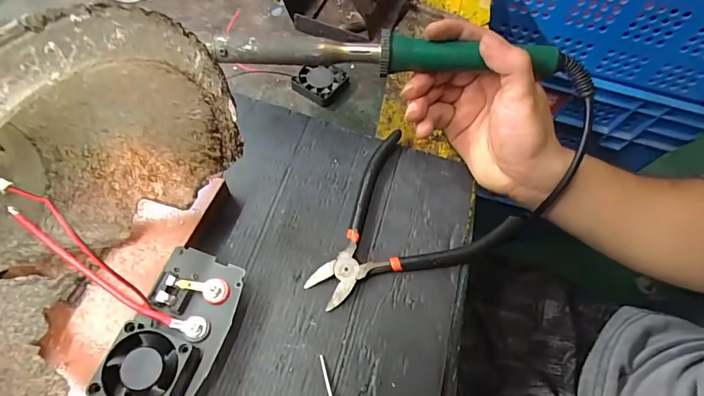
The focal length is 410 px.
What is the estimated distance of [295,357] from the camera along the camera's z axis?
0.876 feet

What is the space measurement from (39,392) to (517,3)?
24.31 inches

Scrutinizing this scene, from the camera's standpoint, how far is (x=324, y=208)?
322 millimetres

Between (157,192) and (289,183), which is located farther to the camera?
(289,183)

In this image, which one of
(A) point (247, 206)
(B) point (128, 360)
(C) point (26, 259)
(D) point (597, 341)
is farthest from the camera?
(D) point (597, 341)

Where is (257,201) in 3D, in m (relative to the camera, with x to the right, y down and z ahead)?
(-0.072, 0.002, 0.317)

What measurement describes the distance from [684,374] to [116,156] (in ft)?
1.414

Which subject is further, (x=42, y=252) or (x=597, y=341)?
(x=597, y=341)

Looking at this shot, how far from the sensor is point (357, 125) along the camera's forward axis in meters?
0.364

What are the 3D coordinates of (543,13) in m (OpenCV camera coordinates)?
(0.252, -0.243, 0.545)

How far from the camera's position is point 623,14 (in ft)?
1.696

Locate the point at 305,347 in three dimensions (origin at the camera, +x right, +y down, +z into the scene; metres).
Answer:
(-0.031, 0.098, 0.270)

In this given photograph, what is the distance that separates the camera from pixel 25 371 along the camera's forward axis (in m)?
0.210

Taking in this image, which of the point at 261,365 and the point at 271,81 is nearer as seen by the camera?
the point at 261,365

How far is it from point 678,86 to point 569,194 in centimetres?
41.0

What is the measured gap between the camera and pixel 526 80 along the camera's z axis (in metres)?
0.277

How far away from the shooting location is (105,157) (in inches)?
9.92

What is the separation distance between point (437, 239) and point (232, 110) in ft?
0.565

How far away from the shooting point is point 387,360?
26.9 cm

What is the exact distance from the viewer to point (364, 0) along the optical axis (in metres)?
0.361

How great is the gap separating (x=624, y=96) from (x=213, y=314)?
64.3cm

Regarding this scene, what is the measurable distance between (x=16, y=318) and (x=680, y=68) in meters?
0.747

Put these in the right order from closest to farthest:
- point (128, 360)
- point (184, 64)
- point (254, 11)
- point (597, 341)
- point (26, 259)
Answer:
point (184, 64) < point (128, 360) < point (26, 259) < point (597, 341) < point (254, 11)
